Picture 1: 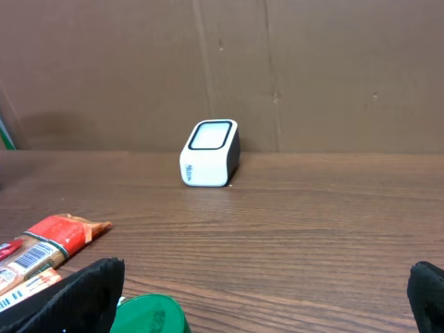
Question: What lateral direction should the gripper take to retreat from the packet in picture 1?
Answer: right

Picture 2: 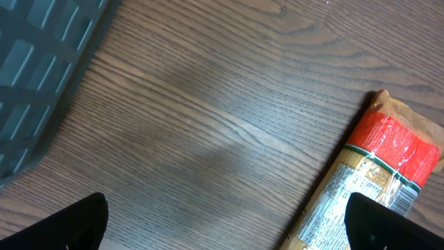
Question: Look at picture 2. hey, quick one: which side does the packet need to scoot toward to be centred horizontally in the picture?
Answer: left

